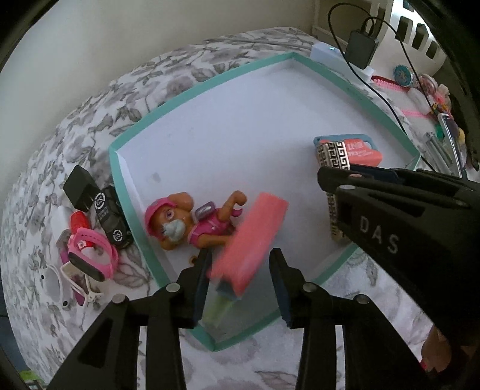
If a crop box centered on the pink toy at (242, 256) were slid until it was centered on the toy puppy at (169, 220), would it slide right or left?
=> Left
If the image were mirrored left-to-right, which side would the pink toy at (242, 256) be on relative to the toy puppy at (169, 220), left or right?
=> Left
